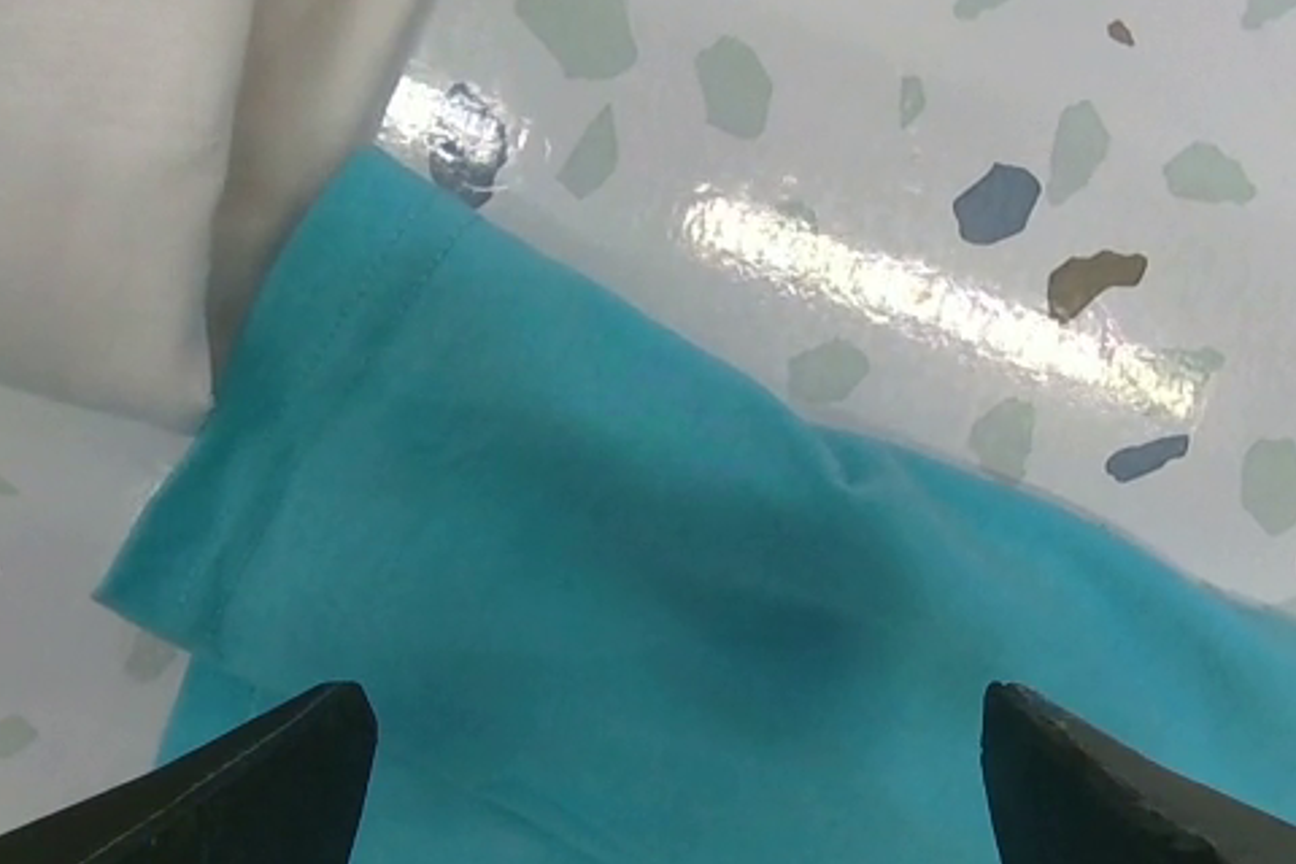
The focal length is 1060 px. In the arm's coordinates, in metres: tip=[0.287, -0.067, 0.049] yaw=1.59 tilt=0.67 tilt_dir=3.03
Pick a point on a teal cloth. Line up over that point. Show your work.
Teal cloth: pixel (673, 633)
Going straight down, the gripper lands at: (657, 636)
Gap right in the picture ≈ 0.002 m
Gap up in the picture ≈ 0.000 m
Picture right, in the arm's axes = (cos(yaw), sin(yaw)) = (cos(1.59), sin(1.59)) = (-0.019, 1.000)
Picture up, in the arm's axes = (-sin(yaw), cos(yaw)) = (-1.000, -0.019)
Move = gap right × picture right + gap up × picture up = 0.002 × (-0.019, 1.000) + 0.000 × (-1.000, -0.019) = (0.000, 0.002) m
Target = tip + move = (0.287, -0.067) + (0.000, 0.002) = (0.287, -0.065) m
Distance to move = √(0.000² + 0.002²) = 0.002 m
Lined up already (within 0.02 m)? 0.002 < 0.02, so yes
